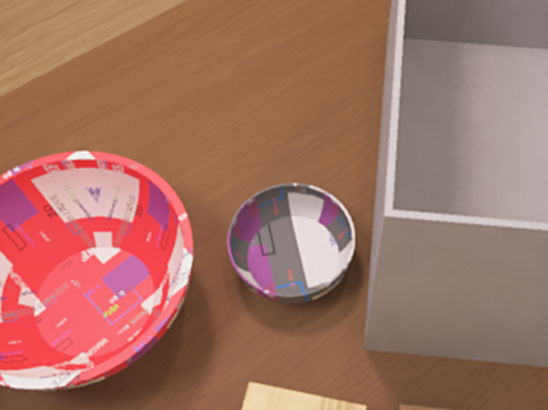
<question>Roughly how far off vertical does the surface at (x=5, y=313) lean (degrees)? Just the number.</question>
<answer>34</answer>
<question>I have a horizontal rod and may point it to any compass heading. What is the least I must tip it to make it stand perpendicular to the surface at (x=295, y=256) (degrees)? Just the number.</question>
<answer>90</answer>
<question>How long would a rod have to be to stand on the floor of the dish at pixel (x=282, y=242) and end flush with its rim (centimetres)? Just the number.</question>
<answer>2.7</answer>
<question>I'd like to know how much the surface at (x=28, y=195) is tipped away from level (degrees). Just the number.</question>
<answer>70</answer>
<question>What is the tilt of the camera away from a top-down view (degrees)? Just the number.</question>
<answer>30</answer>
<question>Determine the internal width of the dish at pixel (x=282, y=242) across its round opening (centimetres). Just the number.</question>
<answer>7.6</answer>
